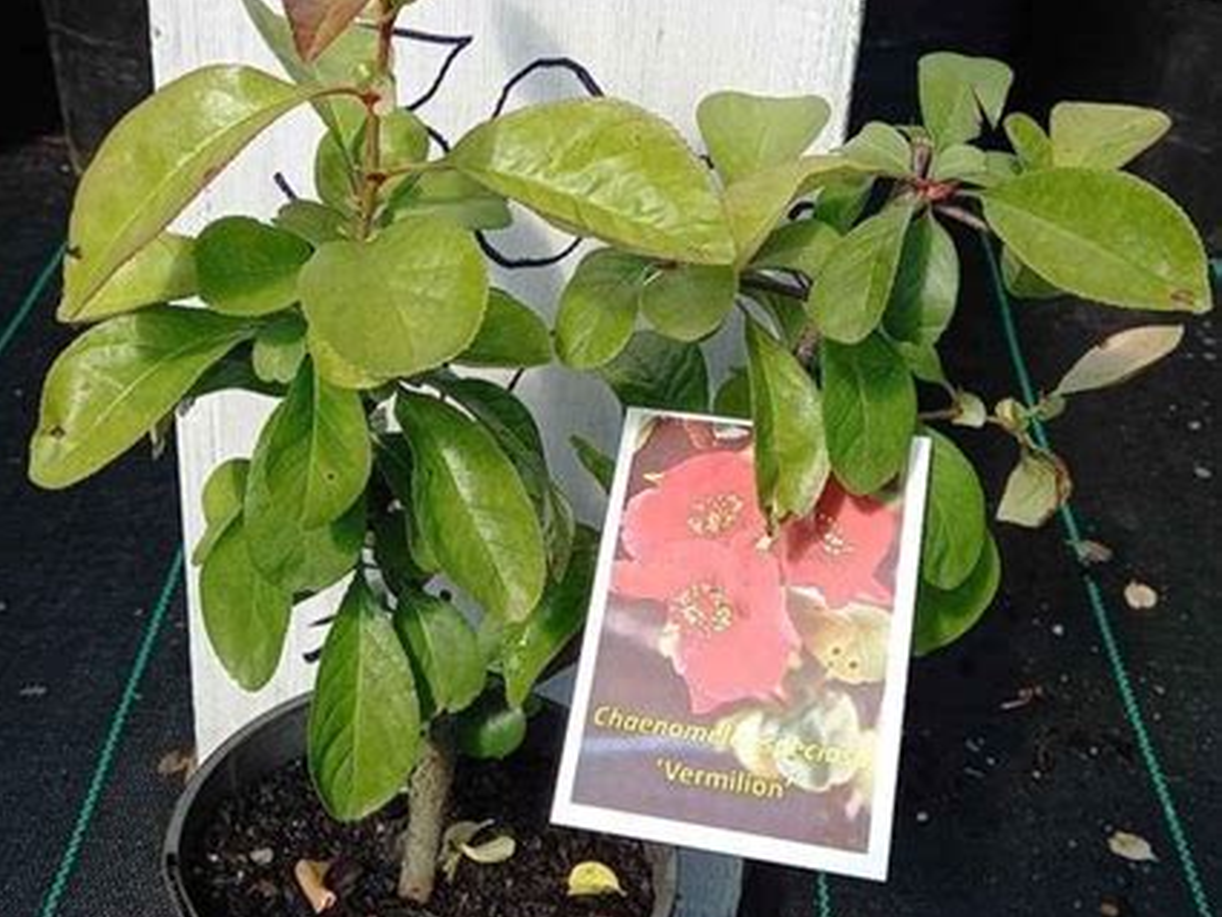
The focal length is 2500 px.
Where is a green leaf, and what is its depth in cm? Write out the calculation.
Location: (605, 176)
Opposite edges: (472, 130), (728, 222)
Apparent size = sqrt((728 - 472)**2 + (222 - 130)**2) = 272 px
Physical size ~ 6.8 cm
Distance = focal length * physical size / apparent size = 2500 * 6.8 / 272 = 62.5 cm
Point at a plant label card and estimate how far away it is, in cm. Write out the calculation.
Location: (743, 656)
Opposite edges: (731, 421), (754, 858)
Apparent size = sqrt((754 - 731)**2 + (858 - 421)**2) = 438 px
Physical size ~ 12.0 cm
Distance = focal length * physical size / apparent size = 2500 * 12.0 / 438 = 68.5 cm
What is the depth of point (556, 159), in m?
0.628
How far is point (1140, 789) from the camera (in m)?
1.085
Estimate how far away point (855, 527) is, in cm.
68.5
